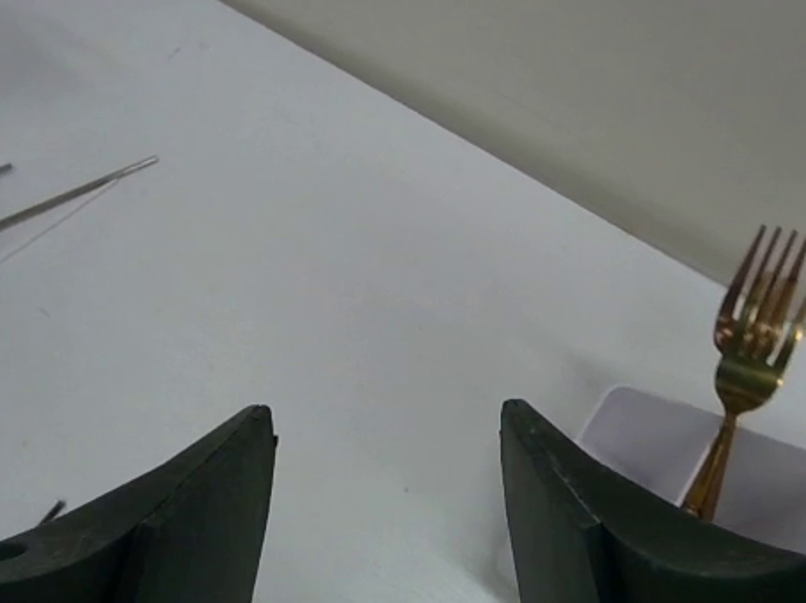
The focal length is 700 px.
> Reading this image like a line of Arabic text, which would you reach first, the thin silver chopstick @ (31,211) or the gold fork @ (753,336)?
the gold fork
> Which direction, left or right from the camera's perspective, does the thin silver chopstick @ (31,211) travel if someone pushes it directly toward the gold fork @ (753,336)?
right
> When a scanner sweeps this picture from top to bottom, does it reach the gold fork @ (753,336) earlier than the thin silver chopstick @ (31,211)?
no
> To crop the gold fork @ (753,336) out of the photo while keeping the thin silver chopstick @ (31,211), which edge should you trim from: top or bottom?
bottom
